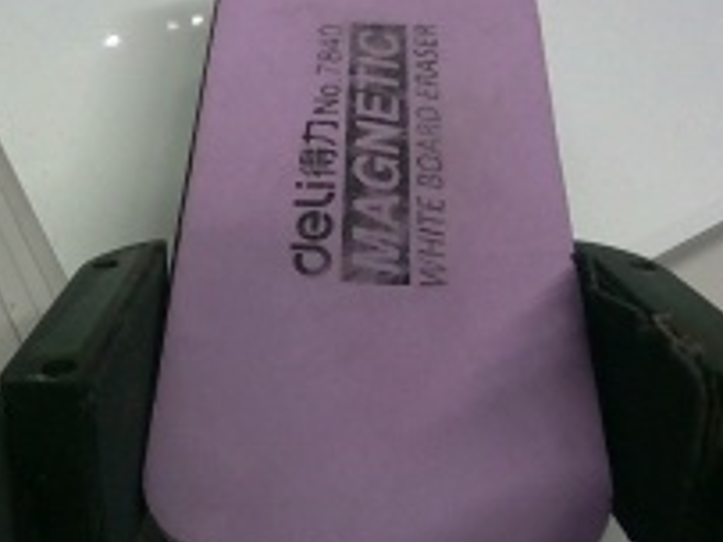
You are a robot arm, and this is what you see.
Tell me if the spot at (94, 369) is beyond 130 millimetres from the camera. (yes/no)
no
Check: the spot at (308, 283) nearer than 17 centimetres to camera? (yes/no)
yes
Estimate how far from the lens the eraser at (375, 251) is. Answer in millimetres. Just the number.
92
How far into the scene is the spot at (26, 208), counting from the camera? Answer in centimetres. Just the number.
12.5
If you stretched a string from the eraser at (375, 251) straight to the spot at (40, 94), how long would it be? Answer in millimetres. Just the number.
85
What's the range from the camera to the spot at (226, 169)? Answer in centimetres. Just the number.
9.6
